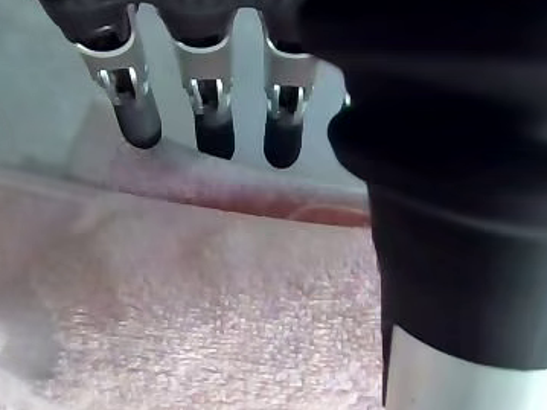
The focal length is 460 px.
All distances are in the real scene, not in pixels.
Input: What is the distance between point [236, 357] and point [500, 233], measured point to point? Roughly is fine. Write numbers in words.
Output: Five inches.
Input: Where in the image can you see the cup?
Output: No cup visible.
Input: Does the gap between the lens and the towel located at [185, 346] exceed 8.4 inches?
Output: Nope.
